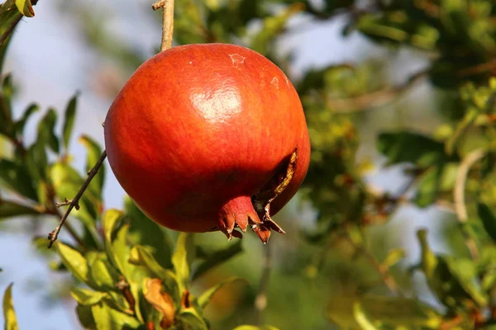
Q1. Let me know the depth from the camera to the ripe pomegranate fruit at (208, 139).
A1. Roughly 433 millimetres

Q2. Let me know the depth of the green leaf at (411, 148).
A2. Roughly 730 millimetres

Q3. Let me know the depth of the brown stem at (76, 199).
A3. Roughly 447 millimetres

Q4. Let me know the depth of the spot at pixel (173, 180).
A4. Roughly 436 millimetres

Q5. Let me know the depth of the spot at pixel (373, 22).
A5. Roughly 785 millimetres

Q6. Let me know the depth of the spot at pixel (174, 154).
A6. Roughly 433 millimetres

